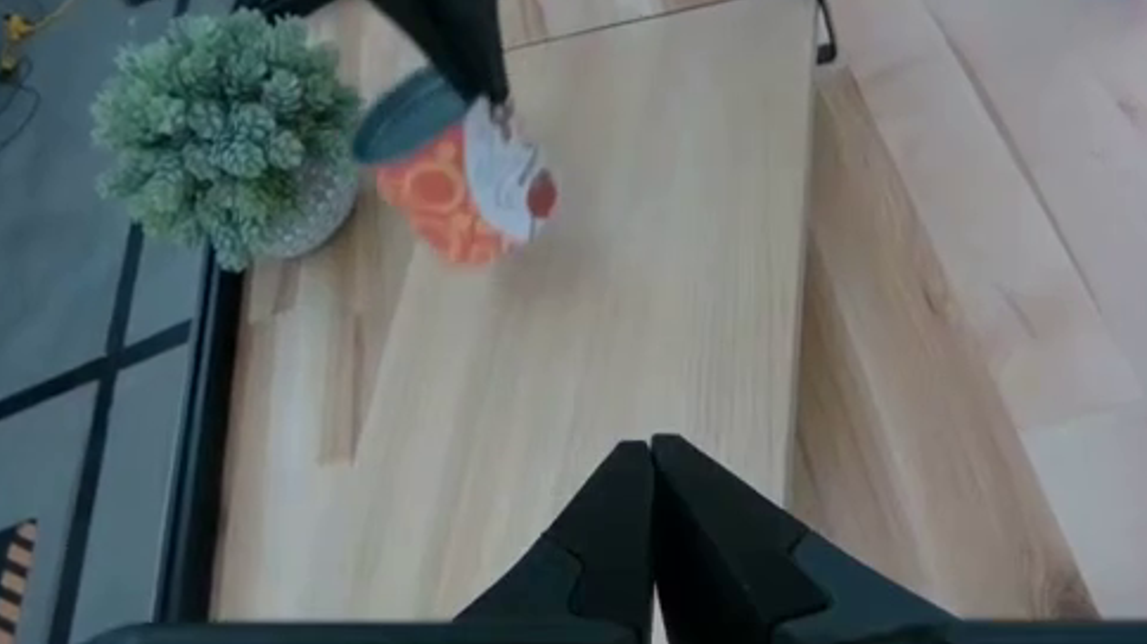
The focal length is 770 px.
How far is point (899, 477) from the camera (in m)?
0.290
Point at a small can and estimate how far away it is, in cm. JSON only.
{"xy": [463, 176], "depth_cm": 27.7}
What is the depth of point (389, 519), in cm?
32.7
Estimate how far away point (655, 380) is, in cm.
30.1
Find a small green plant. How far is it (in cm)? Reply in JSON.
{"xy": [226, 107], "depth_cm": 40.4}
